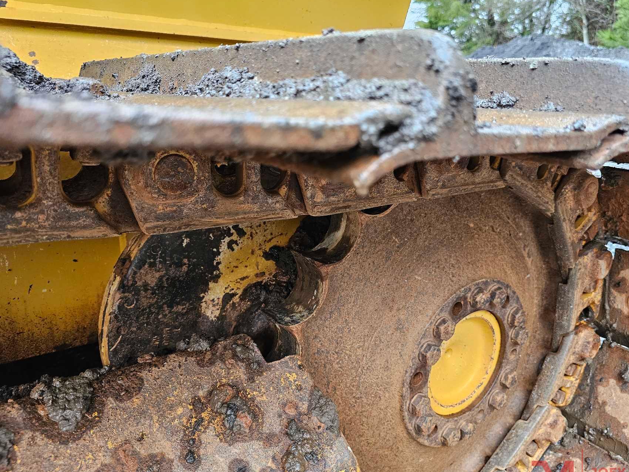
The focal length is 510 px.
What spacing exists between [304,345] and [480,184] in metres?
0.57

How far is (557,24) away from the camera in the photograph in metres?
8.54

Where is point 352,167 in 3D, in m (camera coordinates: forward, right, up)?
(0.46, 0.03, 0.06)

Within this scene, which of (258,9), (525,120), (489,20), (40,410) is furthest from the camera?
(489,20)

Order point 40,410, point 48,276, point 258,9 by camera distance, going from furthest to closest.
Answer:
point 258,9, point 48,276, point 40,410

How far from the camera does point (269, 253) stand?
1341 mm

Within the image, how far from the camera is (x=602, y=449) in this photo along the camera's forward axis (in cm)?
200

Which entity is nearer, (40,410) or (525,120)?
(525,120)

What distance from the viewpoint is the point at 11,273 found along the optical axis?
117cm

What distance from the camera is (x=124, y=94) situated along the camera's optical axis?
101 cm

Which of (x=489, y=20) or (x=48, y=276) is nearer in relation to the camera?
(x=48, y=276)

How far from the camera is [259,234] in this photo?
1318 mm

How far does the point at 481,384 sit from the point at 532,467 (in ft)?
1.84

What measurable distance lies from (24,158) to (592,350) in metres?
1.91

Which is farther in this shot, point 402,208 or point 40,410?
point 402,208

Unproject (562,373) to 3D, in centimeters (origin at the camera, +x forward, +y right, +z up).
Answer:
(185, 91, -50)

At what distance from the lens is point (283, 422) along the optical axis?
1.11m

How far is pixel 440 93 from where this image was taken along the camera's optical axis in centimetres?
52

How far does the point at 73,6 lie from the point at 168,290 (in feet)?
2.47

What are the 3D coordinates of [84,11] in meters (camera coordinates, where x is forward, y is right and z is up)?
(1.31, -0.58, 0.57)

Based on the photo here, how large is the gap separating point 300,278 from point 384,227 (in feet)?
0.85

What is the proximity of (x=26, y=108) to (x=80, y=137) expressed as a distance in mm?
36

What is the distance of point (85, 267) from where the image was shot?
1.29 metres
